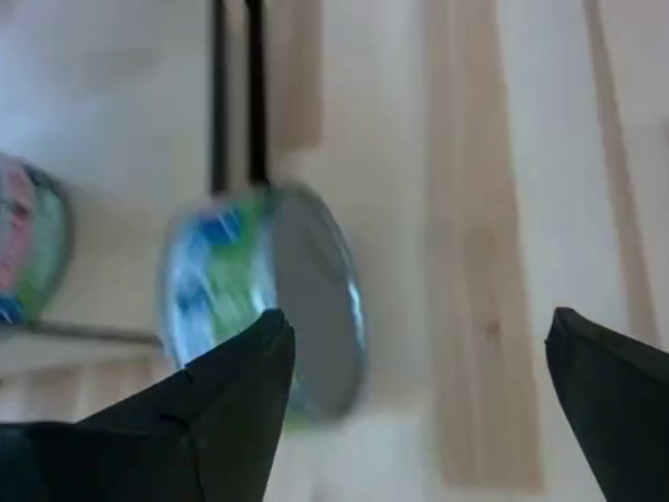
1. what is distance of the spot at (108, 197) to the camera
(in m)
0.196 meters
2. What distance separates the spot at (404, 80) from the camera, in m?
0.219 meters
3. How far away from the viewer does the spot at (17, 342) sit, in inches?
7.4 inches
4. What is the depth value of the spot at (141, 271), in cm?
18.0 centimeters
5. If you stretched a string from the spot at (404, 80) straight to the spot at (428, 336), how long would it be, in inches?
4.9 inches
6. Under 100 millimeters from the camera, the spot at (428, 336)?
No
